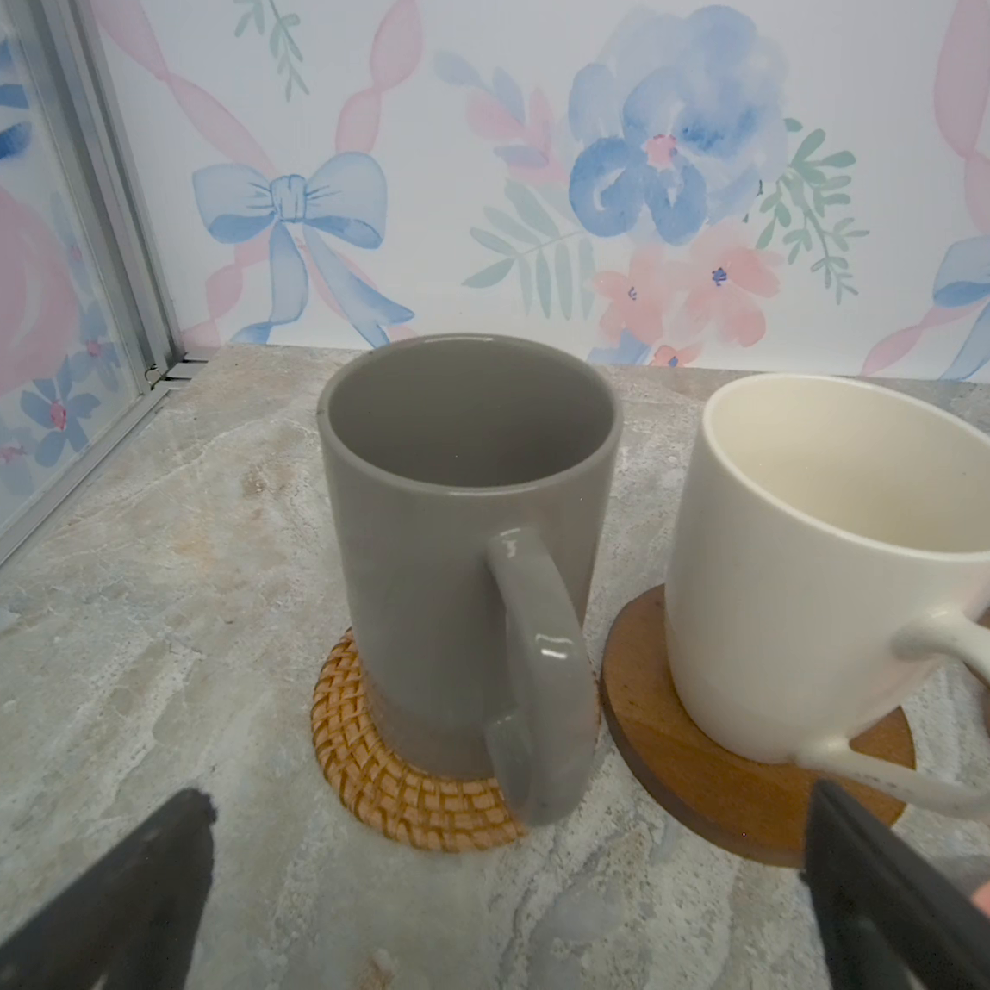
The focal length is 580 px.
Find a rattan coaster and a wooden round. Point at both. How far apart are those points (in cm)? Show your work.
Rattan coaster: pixel (427, 812), depth ≈ 18.1 cm
Wooden round: pixel (737, 801), depth ≈ 18.2 cm
Gap in the image plane ≈ 9.7 cm
Depth gap = 18.2 - 18.1 = 0.1 cm
Total distance = √(gap in the image plane² + depth gap²) = √(9.7² + 0.1²) = 9.7 cm
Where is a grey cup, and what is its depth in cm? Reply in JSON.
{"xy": [468, 427], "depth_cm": 18.5}
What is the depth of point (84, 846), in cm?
17.4
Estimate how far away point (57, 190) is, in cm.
37.8
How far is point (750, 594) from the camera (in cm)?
14.5
